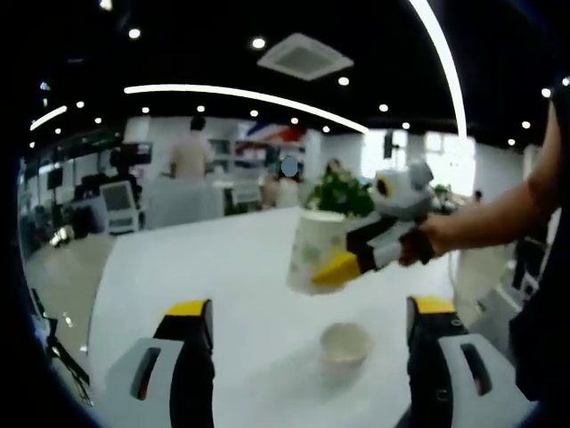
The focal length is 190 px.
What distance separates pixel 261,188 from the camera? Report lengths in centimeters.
Depth: 307.7 centimeters.
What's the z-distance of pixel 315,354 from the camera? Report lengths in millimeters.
297 millimeters, roughly.
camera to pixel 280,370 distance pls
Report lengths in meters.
Around 0.255 meters.
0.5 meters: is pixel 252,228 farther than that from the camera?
Yes
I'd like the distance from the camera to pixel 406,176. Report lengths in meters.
0.201 meters, roughly.
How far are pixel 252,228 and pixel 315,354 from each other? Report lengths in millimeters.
That's roughly 759 millimeters.
